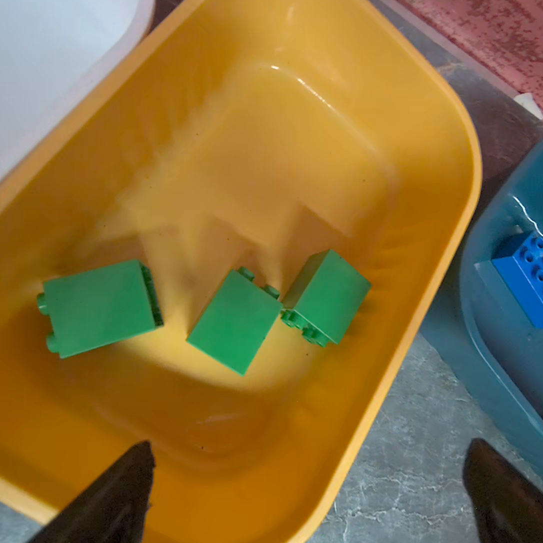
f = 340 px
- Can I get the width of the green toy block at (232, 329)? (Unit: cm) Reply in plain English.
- My estimate is 3.1 cm.
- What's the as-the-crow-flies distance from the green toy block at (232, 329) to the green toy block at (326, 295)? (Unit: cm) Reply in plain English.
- Roughly 5.2 cm.
